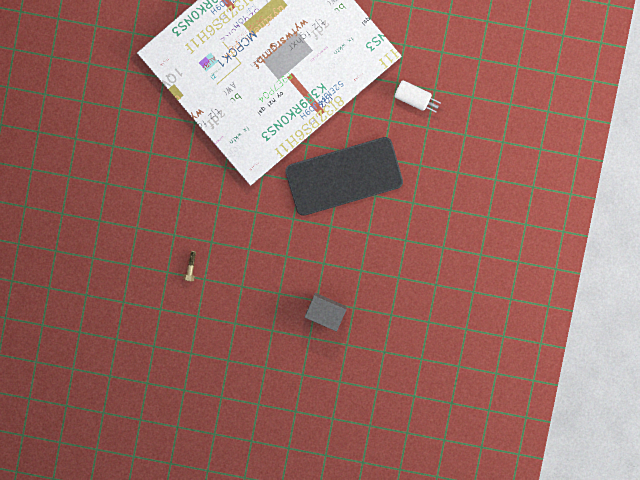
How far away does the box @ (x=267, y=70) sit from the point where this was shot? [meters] That's 2.37 metres.
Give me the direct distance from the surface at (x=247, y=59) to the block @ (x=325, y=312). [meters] About 0.35 metres apart.
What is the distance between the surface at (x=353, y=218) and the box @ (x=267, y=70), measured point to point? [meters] Looks like 0.23 metres.
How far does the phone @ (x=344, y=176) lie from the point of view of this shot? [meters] It's about 2.39 metres away.
